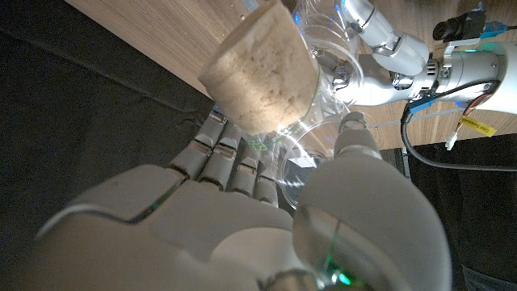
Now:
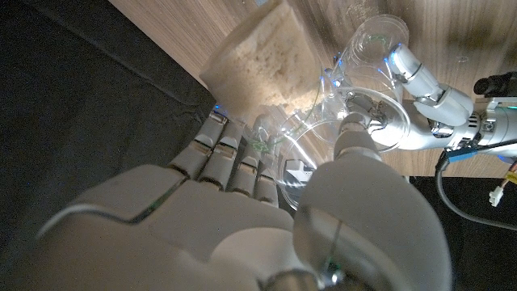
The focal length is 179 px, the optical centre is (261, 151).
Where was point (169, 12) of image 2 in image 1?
[158, 25]
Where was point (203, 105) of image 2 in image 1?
[202, 110]
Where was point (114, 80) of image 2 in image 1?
[114, 99]
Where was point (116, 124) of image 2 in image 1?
[123, 142]
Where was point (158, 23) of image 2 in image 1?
[149, 36]
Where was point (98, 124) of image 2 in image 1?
[106, 144]
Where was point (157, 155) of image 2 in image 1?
[165, 165]
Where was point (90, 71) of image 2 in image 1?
[91, 94]
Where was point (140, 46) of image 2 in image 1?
[133, 61]
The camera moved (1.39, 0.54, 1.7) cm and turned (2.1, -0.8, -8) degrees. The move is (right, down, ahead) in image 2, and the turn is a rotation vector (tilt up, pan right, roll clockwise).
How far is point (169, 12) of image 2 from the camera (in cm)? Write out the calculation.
In image 1: (158, 25)
Lens distortion: small, but non-square pixels can throw off triangulation
Depth by eye ≈ 32.8 cm
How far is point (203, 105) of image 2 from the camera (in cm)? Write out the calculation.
In image 1: (202, 110)
Lens distortion: small
Without the rotation = (202, 110) rotated by (-2.1, 0.8, 8) degrees = (211, 109)
Parallax in x = 211 − 203 = 8 px, too small to triangulate
Depth by eye ≈ 49.7 cm
